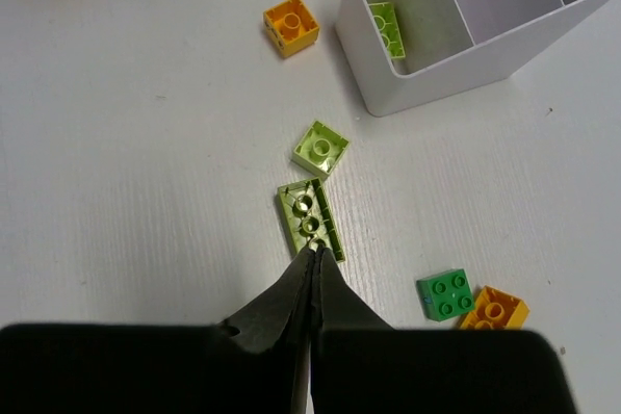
Question: Suppose a straight sweep across the picture passes the green brick at [449, 294] and then the small lime brick at [320, 149]. Does it end on the left or right side? Return JSON.
Answer: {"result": "left"}

Question: With x increasing to the right across the image, is the x-coordinate of the green brick at [449, 294] less than that of the long lime brick at [309, 216]? Return JSON.
Answer: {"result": "no"}

